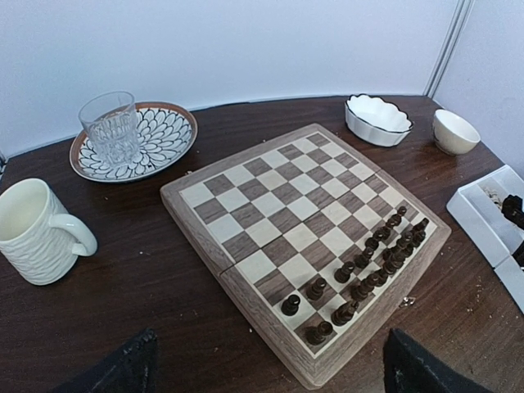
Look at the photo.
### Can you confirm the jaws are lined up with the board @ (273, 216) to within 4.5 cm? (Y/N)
N

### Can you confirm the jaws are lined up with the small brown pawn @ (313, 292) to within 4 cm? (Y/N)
N

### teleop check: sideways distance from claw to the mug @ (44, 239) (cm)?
left 23.3 cm

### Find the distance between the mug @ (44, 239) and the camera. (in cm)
21.6 cm

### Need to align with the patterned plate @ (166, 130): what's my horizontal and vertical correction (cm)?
left 17.9 cm, up 2.3 cm

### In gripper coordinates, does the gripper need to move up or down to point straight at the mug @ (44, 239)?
down

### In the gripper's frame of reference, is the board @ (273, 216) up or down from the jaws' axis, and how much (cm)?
down 5.7 cm

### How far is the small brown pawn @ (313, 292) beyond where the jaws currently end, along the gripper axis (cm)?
12.9 cm

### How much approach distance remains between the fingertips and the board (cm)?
22.1 cm

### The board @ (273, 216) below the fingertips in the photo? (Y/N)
N

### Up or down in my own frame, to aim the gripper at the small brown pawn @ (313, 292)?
down

